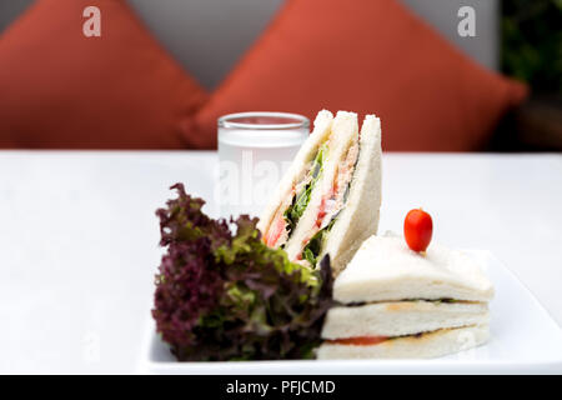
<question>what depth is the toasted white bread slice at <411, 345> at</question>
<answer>roughly 72.5 cm</answer>
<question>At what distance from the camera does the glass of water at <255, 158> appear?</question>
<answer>roughly 96.6 cm</answer>
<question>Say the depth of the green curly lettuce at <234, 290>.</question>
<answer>roughly 69.4 cm</answer>
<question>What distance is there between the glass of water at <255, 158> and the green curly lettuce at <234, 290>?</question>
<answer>roughly 28.6 cm</answer>
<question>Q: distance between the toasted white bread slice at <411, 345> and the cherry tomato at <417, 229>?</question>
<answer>roughly 8.2 cm</answer>
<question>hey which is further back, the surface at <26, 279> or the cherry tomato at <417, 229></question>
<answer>the surface at <26, 279></answer>
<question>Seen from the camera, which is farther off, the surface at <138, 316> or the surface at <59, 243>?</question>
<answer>the surface at <59, 243></answer>
